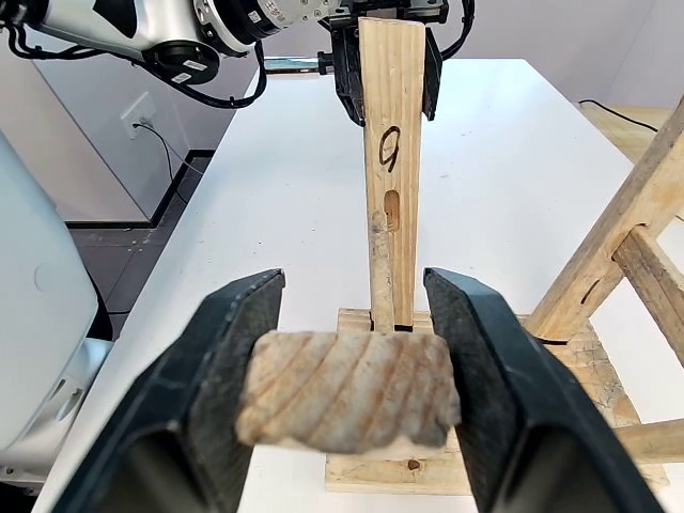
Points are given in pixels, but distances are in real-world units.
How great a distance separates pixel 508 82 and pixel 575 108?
163 millimetres

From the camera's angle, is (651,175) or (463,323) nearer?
(463,323)

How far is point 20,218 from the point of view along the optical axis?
0.706 feet

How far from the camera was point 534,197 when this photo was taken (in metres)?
0.447

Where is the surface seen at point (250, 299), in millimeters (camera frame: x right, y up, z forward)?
(-22, -7, 74)

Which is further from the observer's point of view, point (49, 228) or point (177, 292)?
point (177, 292)

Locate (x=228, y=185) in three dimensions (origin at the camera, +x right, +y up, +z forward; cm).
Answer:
(-18.0, 12.3, 48.7)

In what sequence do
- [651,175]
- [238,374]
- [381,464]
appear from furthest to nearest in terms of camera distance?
[381,464]
[651,175]
[238,374]

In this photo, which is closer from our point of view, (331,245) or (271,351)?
(271,351)

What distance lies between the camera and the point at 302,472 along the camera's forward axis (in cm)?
23.5

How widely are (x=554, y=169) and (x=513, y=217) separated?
14.6cm

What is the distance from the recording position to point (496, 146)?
54.0 cm

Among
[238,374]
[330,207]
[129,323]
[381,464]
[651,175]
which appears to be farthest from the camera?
[330,207]

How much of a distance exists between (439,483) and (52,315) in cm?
30.1

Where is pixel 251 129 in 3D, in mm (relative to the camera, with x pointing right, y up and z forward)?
(-180, 256, 606)

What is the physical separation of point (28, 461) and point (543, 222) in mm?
570

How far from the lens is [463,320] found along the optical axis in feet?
0.231

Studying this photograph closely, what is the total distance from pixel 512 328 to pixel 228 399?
0.056 metres

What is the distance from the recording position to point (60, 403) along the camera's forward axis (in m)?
0.266

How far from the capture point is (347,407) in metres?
0.062

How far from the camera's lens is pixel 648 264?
18.3 centimetres

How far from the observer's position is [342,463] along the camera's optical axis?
235 mm

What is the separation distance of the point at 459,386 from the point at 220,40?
1.179 ft
